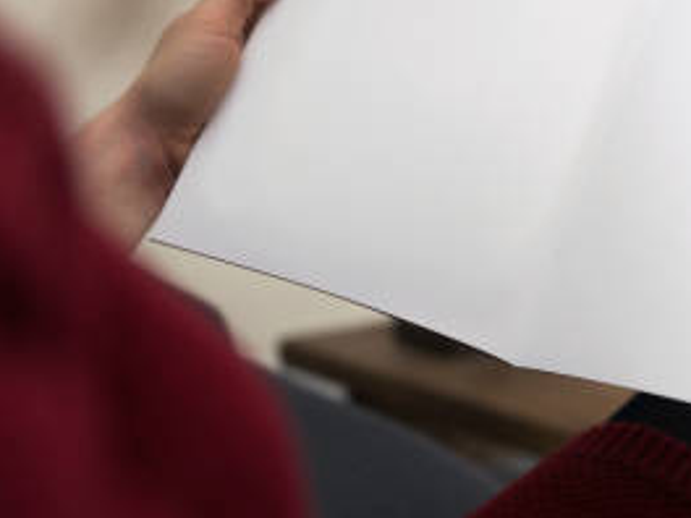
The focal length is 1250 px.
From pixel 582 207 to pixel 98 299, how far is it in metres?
0.40

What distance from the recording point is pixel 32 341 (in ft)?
0.76

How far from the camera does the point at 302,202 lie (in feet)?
2.17

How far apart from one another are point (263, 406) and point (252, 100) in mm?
413

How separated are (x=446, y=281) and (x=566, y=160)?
90 mm

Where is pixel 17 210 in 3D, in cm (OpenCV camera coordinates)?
(-5, -1, 22)

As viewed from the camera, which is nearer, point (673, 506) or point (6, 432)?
point (6, 432)

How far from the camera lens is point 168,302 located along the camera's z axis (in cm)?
30

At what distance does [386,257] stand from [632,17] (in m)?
0.18

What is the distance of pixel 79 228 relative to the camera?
0.25 m

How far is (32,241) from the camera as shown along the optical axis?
22 centimetres

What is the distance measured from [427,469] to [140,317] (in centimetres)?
76

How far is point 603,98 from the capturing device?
64cm

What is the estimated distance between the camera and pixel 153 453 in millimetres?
276

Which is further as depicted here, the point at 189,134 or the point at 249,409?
the point at 189,134

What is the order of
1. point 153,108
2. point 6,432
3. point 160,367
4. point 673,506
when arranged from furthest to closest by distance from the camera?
point 153,108 → point 673,506 → point 160,367 → point 6,432

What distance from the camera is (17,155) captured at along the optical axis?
0.74 feet

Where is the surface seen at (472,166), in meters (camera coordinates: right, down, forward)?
(0.07, -0.05, 0.64)

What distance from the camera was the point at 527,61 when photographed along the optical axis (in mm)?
658

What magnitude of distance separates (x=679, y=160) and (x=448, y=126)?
123 mm

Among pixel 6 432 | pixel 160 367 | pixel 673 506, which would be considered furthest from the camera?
pixel 673 506

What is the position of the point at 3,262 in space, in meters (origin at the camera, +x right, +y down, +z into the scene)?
(-0.06, 0.00, 0.22)

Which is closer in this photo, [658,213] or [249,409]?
[249,409]
